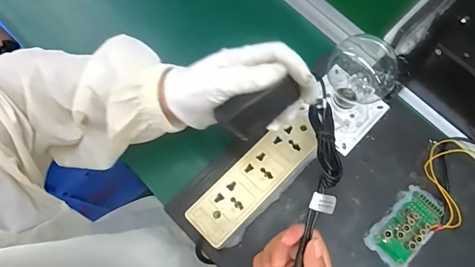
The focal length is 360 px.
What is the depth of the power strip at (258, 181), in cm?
40.9
